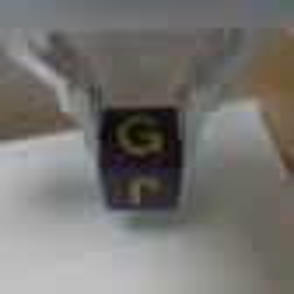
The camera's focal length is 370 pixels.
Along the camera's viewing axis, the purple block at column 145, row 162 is 18 cm out.
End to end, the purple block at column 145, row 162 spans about 6 cm.
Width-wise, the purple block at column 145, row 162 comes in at 4 cm.
